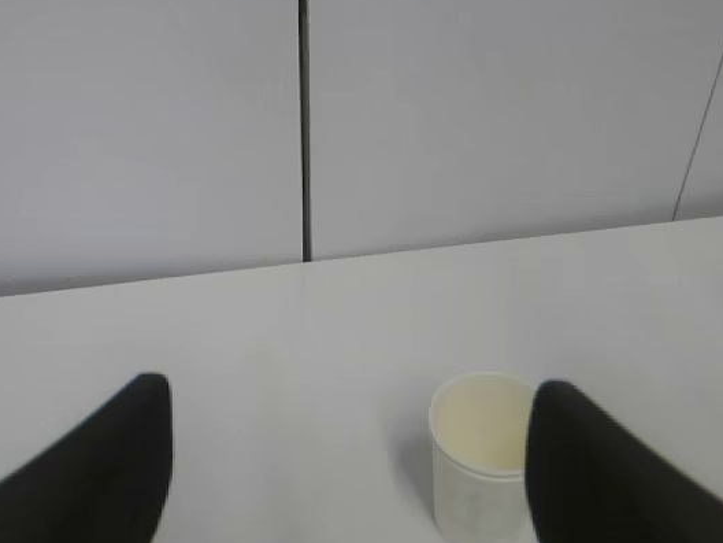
Who's farther from the camera here, the surface at (48, 494) or the surface at (86, 114)? Reply in plain English.
The surface at (86, 114), I'd say.

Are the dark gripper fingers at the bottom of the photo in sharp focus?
No, the dark fingers look blurry and out of focus.

What depth does the camera see the cup seen at (481, 479) at? Reply in plain English.
Roughly 345 mm.

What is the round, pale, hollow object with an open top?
A white cup or cup-like container

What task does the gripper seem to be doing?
It seems to be reaching for or lining up with a white container on the table, though a single photo can't confirm this.

